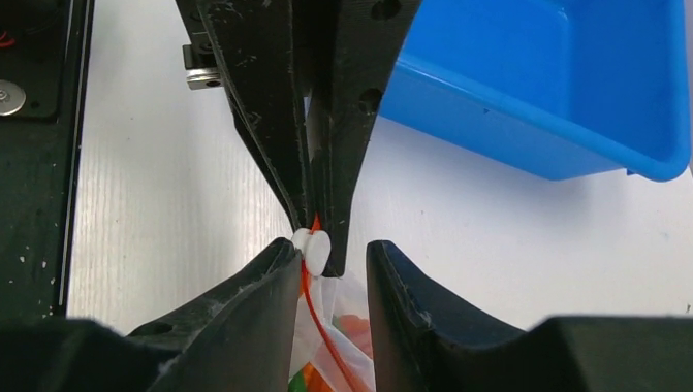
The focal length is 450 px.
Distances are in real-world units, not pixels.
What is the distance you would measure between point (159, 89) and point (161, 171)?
7.7 centimetres

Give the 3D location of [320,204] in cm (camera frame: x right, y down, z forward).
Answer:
(-0.9, 0.3, 15.8)

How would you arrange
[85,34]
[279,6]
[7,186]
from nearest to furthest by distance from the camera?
1. [279,6]
2. [7,186]
3. [85,34]

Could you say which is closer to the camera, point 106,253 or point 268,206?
point 106,253

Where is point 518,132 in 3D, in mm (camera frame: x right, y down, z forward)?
(151, -56, 392)

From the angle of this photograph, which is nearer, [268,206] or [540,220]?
[268,206]

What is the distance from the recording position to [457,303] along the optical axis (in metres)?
0.089

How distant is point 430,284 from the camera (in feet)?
0.333

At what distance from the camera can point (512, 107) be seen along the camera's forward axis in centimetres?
34.2

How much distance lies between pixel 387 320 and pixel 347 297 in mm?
291

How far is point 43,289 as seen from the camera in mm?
317

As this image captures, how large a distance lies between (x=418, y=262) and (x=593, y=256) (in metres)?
0.212

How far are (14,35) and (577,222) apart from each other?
562 mm

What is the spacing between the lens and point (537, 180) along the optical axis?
0.491 meters

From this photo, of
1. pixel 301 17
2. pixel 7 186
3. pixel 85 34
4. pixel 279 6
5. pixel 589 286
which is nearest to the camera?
pixel 279 6

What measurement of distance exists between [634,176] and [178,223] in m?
0.520

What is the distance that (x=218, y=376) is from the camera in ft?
0.211

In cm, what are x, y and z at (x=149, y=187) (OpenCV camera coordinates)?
(-16.1, -0.7, 36.1)

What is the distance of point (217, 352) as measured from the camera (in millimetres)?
62

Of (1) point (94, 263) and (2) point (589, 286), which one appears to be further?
(2) point (589, 286)

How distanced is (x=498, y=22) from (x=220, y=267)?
0.431m

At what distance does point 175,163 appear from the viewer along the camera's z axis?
372mm

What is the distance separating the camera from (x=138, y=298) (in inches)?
13.23
